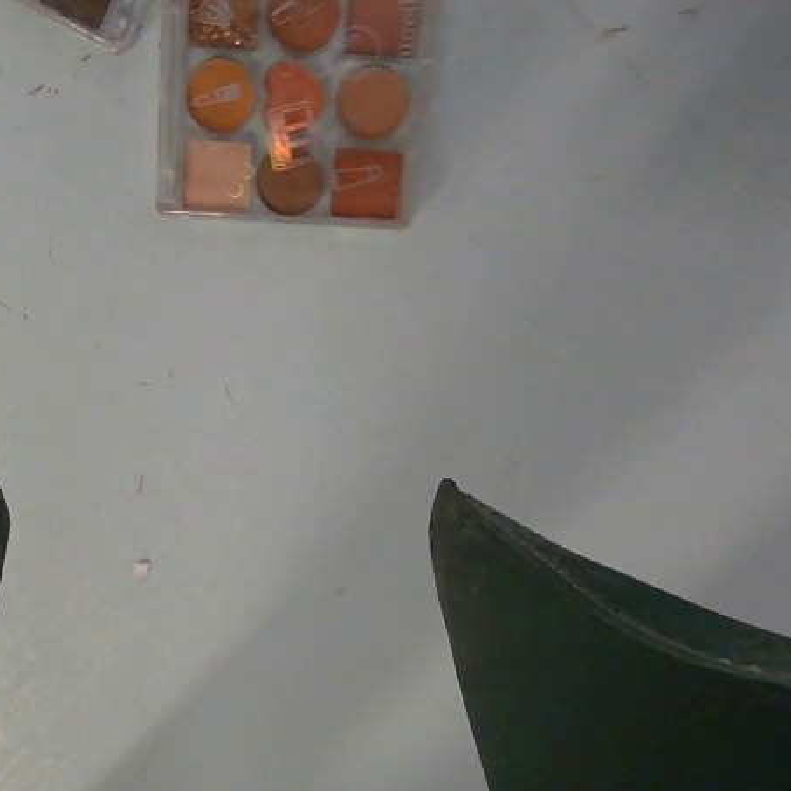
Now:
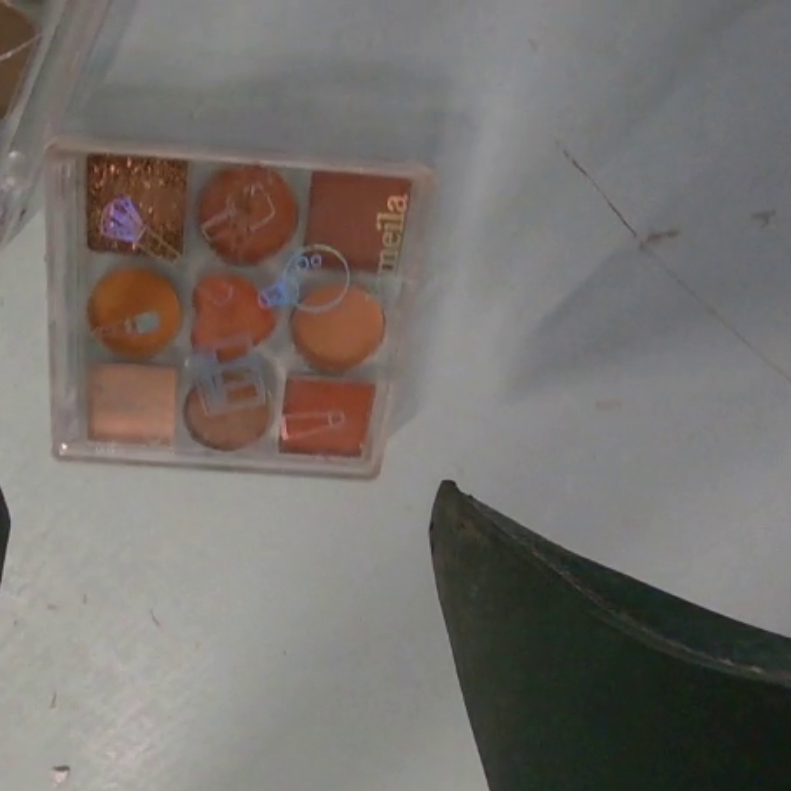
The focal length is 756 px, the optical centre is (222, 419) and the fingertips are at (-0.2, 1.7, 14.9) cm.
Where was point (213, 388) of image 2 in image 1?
[280, 148]
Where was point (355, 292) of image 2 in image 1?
[385, 68]
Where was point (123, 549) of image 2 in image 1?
[204, 317]
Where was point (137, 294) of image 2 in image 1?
[223, 75]
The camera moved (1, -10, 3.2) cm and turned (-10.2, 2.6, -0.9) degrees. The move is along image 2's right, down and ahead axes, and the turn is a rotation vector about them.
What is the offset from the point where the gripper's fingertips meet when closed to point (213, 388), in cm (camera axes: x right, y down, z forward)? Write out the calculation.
Match in image 1: (280, 148)
Lens distortion: small
Corrected for the turn = (280, 148) rotated by (10.2, -2.6, 0.9) degrees = (255, -14)
Shift in y = -14 - 388 = -402 px
Pixels from centre = -14 - 419 = -433 px
Depth = (focal length * move down - pixels from centre * move ahead) / shift = (756 * (-10) - (-433) * 3.2) / (-402) = (-7560 - (-1385.6)) / (-402) = -6174.4 / (-402) = 15.4 cm
Right of the camera = (x - centre x) * depth / focal length = (213 - 222) * 15.4 / 756 = -0.2 cm
Down from the camera = (y - centre y) * depth / focal length = (388 - 419) * 15.4 / 756 = -0.6 cm
From the fingertips = (right, down, depth) - fingertips = (-0.2, -0.6, 15.4) - (-0.2, 1.7, 14.9) = (0.0, -2.3, 0.5) cm
Between the fingers? no
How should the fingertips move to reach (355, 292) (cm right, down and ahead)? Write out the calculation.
Match in image 1: (385, 68)
Lens distortion: small
Corrected for the turn = (385, 68) rotated by (10.2, -2.6, 0.9) degrees = (372, -105)
Shift in y = -105 - 292 = -397 px
Pixels from centre = -105 - 419 = -524 px
Depth = (focal length * move down - pixels from centre * move ahead) / shift = (756 * (-10) - (-524) * 3.2) / (-397) = (-7560 - (-1676.8)) / (-397) = -5883.2 / (-397) = 14.8 cm
Right of the camera = (x - centre x) * depth / focal length = (355 - 222) * 14.8 / 756 = 2.6 cm
Down from the camera = (y - centre y) * depth / focal length = (292 - 419) * 14.8 / 756 = -2.5 cm
From the fingertips = (right, down, depth) - fingertips = (2.6, -2.5, 14.8) - (-0.2, 1.7, 14.9) = (2.8, -4.2, -0.1) cm
Between the fingers? no
